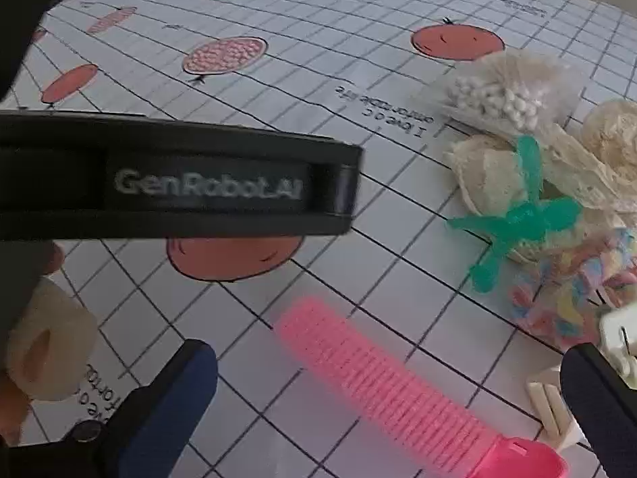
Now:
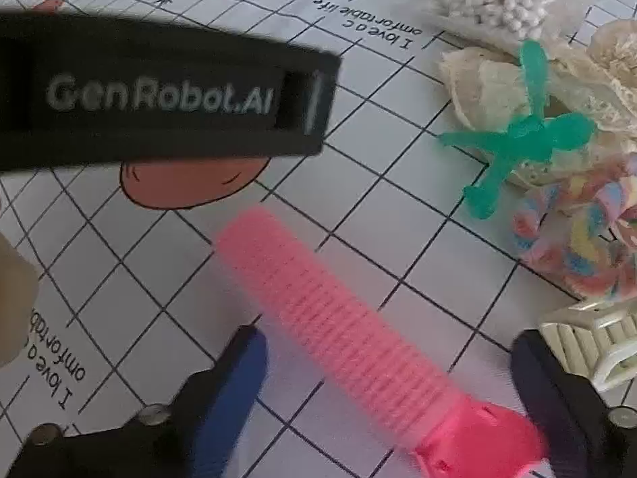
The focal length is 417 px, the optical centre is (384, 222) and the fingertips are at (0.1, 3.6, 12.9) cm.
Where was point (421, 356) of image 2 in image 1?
[456, 405]
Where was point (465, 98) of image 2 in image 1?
[471, 185]
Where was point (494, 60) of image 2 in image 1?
[497, 148]
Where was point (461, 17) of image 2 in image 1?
[467, 108]
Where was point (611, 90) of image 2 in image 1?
[596, 174]
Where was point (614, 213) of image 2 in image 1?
[594, 283]
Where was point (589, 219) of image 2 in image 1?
[573, 290]
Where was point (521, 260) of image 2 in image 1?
[519, 325]
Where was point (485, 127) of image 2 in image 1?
[488, 212]
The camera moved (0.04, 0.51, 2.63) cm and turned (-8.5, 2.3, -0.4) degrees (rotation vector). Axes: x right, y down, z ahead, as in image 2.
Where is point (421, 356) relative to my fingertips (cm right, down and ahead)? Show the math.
Match in image 1: (456, 405)
Lens distortion: too large to triangulate
Depth ≈ 10.1 cm
Right of the camera ≈ 0.9 cm
Down from the camera ≈ 3.4 cm
Offset = (right, down, depth) - fingertips = (0.9, 3.4, 10.1) - (0.1, 3.6, 12.9) = (0.8, -0.2, -2.8) cm
Between the fingers? maybe
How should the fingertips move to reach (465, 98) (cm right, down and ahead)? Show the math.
Match in image 1: (471, 185)
Lens distortion: too large to triangulate
Depth ≈ 15.8 cm
Right of the camera ≈ 3.2 cm
Down from the camera ≈ -4.9 cm
Offset = (right, down, depth) - fingertips = (3.2, -4.9, 15.8) - (0.1, 3.6, 12.9) = (3.1, -8.5, 2.9) cm
Between the fingers? no
